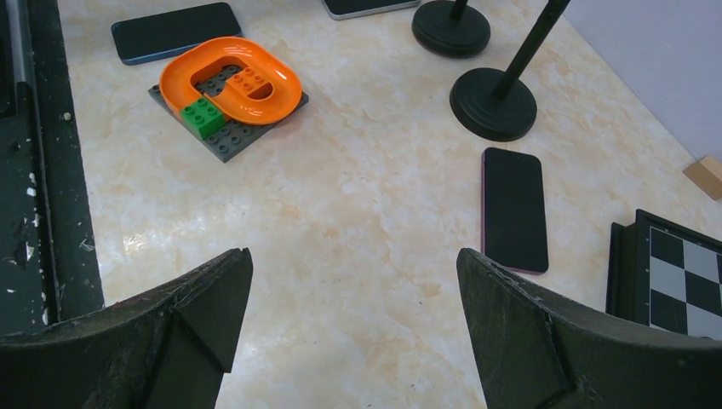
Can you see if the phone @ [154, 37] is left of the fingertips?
yep
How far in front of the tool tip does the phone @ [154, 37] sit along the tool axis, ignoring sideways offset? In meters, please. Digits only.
0.366
